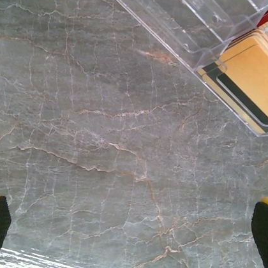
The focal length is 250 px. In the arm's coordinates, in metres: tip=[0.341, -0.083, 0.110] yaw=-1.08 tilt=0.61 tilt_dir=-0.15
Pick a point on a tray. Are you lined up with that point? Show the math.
Tray: at (182, 6)
Spot straight below the gripper: (80, 166)
Offset right in the image ≈ 0.090 m
Offset up in the image ≈ 0.134 m
Image right, in the arm's axes = (cos(yaw), sin(yaw)) = (cos(-1.08), sin(-1.08)) = (0.471, -0.882)
Image up, in the arm's axes = (-sin(yaw), cos(yaw)) = (0.882, 0.471)
Move = offset right * image right + offset up * image up = 0.090 * (0.471, -0.882) + 0.134 * (0.882, 0.471) = (0.161, -0.016) m
Target = tip + move = (0.341, -0.083) + (0.161, -0.016) = (0.502, -0.099) m
Length of the move = sqrt(0.161^2 + (-0.016)^2) = 0.162 m
Lined up (within 0.02 m)? 0.162 >= 0.02, so no
